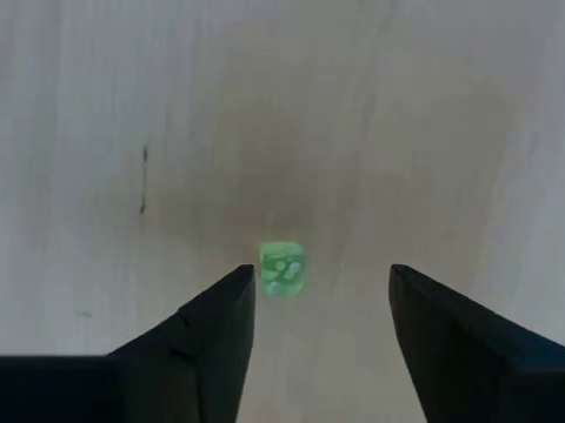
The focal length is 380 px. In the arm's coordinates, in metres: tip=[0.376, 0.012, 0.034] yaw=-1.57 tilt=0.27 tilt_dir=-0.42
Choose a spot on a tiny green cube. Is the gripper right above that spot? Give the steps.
Tiny green cube: pixel (281, 269)
Spot straight below the gripper: (307, 267)
Offset right in the image ≈ -0.008 m
Offset up in the image ≈ -0.001 m
Image right, in the arm's axes = (cos(yaw), sin(yaw)) = (cos(-1.57), sin(-1.57)) = (0.001, -1.000)
Image up, in the arm's axes = (-sin(yaw), cos(yaw)) = (1.000, 0.001)
Move = offset right × image right + offset up × image up = -0.008 × (0.001, -1.000) + (-0.001) × (1.000, 0.001) = (-0.001, 0.008) m
New position = tip + move = (0.376, 0.012) + (-0.001, 0.008) = (0.375, 0.020) m
Distance to move = √((-0.001)² + 0.008²) = 0.008 m
Lined up (within 0.02 m)? 0.008 < 0.02, so yes
